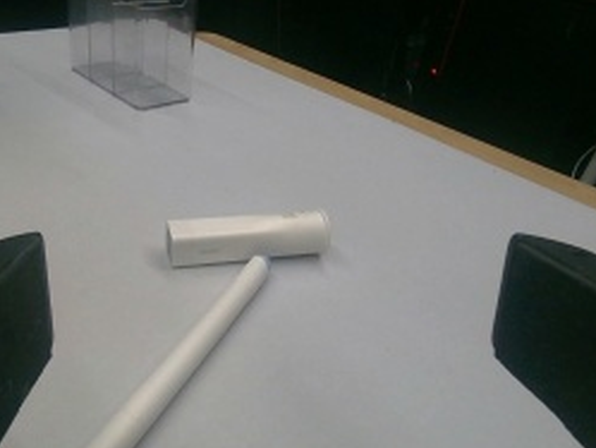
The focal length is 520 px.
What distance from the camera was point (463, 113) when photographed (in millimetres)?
2062

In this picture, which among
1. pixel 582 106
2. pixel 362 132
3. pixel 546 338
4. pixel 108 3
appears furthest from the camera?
pixel 582 106

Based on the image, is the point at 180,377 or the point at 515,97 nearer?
the point at 180,377

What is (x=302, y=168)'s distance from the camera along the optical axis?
15.79 inches

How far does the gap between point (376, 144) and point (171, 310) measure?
0.279 m

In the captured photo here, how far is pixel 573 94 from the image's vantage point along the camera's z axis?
1705 millimetres

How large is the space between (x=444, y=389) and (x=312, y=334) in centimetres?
6.1

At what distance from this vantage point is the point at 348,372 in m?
0.235

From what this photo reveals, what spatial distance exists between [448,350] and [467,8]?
6.629 ft

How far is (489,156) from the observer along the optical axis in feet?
1.775

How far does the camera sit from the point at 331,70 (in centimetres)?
173.4

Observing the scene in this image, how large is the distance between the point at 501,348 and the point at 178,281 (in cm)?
19.0

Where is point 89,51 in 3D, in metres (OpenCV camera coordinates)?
(-0.193, -0.160, 0.457)

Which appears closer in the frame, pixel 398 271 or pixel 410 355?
pixel 410 355

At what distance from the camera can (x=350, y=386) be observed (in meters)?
0.228

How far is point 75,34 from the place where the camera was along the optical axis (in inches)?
18.35

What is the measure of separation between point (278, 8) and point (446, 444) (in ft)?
4.854

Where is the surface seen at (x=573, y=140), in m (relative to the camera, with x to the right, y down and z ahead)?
(0.827, -0.256, 1.734)

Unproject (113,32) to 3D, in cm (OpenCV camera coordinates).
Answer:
(-15.6, -16.3, 42.3)

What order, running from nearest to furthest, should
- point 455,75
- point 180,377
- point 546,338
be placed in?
point 546,338, point 180,377, point 455,75

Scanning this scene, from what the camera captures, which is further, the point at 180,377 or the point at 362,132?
the point at 362,132

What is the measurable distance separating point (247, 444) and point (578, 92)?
5.847ft

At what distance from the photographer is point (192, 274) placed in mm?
269
